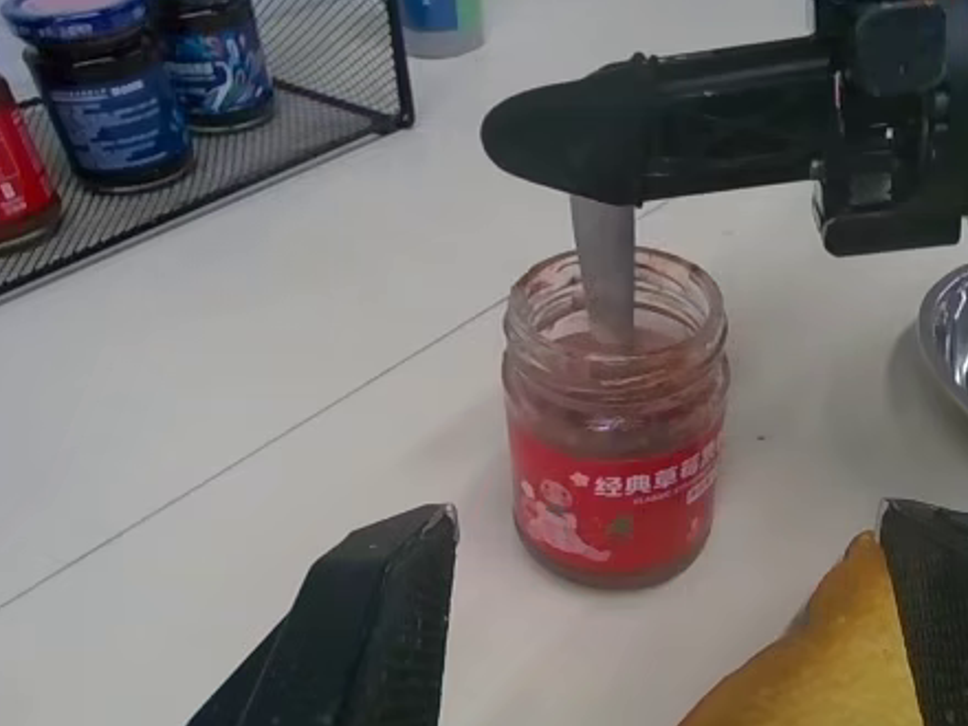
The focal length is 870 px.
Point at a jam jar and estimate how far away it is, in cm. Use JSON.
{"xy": [614, 425], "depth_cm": 19.9}
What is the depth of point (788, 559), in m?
0.250
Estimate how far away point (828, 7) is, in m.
0.175
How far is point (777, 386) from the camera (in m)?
0.310
